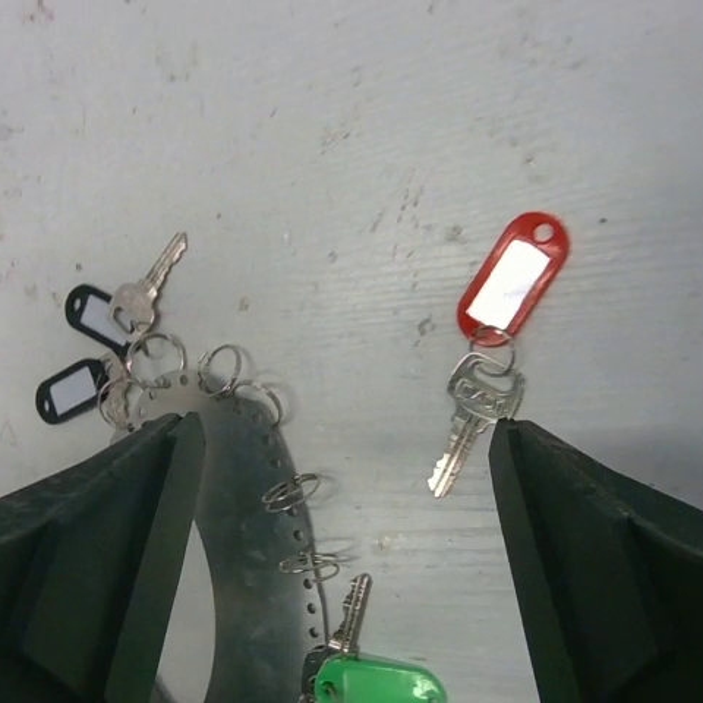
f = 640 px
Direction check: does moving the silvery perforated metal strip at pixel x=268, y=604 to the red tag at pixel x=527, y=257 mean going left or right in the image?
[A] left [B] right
B
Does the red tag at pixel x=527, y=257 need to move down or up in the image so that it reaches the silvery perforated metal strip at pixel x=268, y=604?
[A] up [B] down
B
